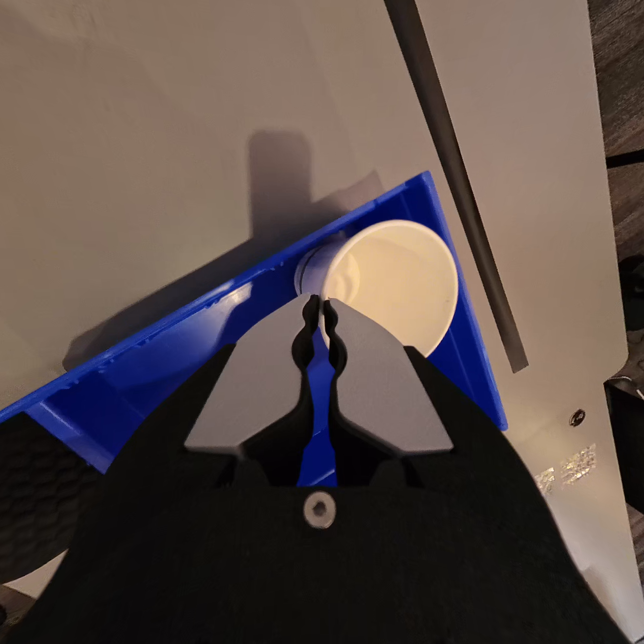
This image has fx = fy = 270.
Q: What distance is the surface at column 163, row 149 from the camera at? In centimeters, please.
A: 20 centimeters or so.
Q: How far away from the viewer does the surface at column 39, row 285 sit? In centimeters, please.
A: Its depth is about 20 centimeters.
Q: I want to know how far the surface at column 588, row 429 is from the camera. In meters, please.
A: Depth: 0.49 meters.
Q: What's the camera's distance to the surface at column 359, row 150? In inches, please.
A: 9 inches, roughly.
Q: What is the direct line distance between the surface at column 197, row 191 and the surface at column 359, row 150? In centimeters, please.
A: About 14 centimeters.
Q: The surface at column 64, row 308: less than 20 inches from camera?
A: Yes
